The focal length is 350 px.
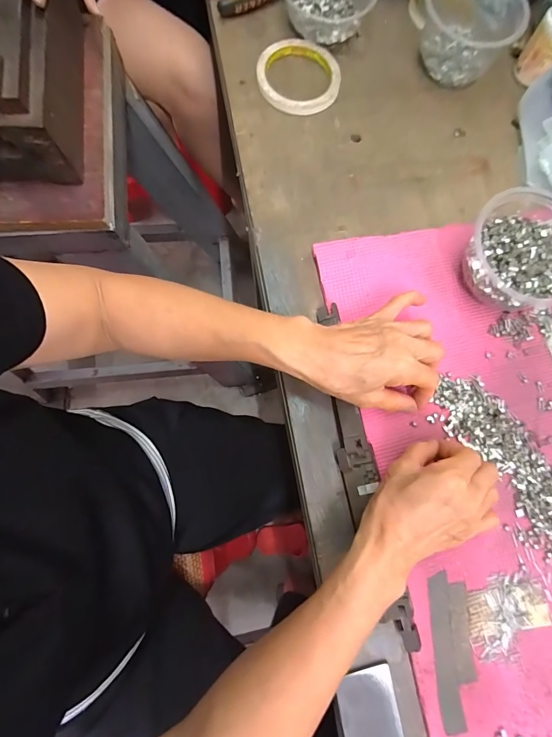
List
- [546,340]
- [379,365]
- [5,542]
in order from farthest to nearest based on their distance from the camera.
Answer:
[546,340], [379,365], [5,542]

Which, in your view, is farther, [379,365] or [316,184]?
[316,184]

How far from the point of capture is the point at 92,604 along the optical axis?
0.285 metres

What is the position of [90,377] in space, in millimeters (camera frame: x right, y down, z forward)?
(-450, 23, 897)

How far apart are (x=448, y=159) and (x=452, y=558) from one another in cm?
44.0

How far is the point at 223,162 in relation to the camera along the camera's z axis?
75.0 centimetres

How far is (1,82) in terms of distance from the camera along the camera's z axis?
351 millimetres

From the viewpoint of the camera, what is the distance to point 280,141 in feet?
1.367

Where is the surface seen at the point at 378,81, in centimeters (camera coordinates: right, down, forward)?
(13.0, -35.5, 44.4)

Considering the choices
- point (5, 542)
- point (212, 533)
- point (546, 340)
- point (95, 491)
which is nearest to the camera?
point (5, 542)

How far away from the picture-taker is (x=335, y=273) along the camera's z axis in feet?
1.205

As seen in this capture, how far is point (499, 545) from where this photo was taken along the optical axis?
12.13 inches

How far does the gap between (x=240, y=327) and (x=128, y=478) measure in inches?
8.54

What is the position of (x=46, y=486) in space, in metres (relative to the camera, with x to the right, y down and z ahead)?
(-0.158, 0.082, 0.253)

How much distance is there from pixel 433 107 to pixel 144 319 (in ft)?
1.412

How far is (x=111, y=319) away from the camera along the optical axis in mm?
324

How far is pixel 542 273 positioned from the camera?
321 millimetres

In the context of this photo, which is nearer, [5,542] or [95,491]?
[5,542]

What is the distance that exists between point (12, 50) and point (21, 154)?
0.085 meters

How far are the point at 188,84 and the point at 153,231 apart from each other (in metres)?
0.464

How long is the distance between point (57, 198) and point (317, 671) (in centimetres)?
53.8

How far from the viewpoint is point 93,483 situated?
0.316 metres
